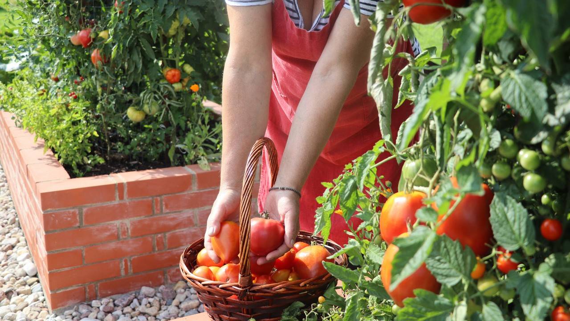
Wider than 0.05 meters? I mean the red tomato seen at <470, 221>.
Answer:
Yep
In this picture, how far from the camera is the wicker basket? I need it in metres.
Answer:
1.47 meters
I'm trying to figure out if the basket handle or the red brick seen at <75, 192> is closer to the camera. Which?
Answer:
The basket handle
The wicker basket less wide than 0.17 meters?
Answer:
Nope
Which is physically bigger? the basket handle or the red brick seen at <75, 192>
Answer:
The basket handle
